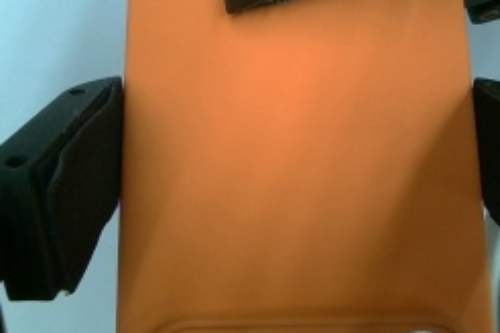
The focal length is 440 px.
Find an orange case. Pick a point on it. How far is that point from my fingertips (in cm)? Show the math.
Where the fingertips would meet: pixel (308, 128), depth: about 11.2 cm
Orange case: pixel (301, 210), depth: about 8.1 cm
Ahead = object depth - fingertip depth = 8.1 - 11.2 = -3.1 cm
Right of the fingertips: about -0.4 cm
Down from the fingertips: about 1.3 cm
Straight-line distance = sqrt(ahead^2 + right^2 + down^2) = sqrt((-3.1)^2 + (-0.4)^2 + 1.3^2) = 3.4 cm
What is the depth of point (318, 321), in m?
0.078
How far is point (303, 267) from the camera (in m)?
0.080
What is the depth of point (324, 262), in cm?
8.0
